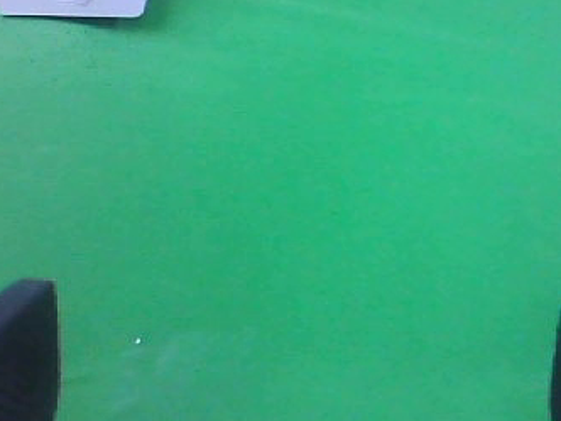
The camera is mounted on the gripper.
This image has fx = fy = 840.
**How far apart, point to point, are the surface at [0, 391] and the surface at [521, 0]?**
50.7 centimeters

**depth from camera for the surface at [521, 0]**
54.5 centimeters

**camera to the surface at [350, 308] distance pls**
41.0 centimeters

